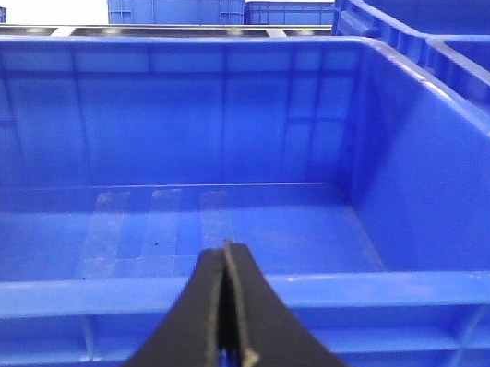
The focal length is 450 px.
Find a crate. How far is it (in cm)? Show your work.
Pixel: (133, 3)
Edge pixels: (108, 3), (243, 5)
Size in the image = √((243 − 108)² + (5 − 3)²) = 135 px
True size ≈ 43.1 cm
Distance = focal length × true size ÷ size in the image = 450 × 43.1 ÷ 135 = 143.7 cm
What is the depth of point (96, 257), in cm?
39.7
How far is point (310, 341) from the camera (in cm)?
7.3
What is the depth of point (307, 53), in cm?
43.3
